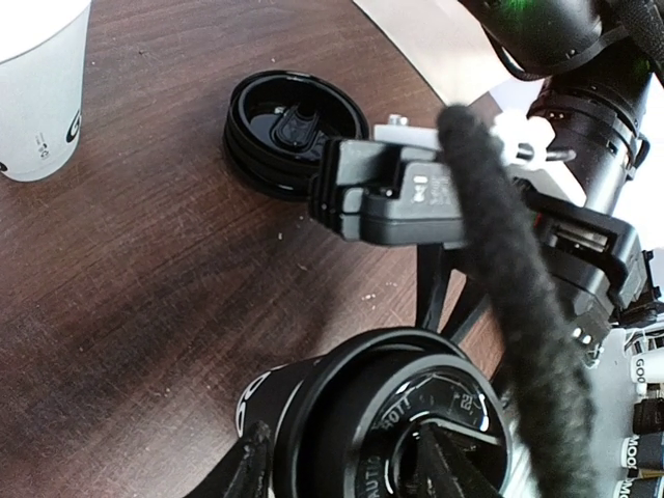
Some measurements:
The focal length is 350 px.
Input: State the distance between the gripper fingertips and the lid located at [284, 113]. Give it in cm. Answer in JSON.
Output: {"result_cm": 19.9}
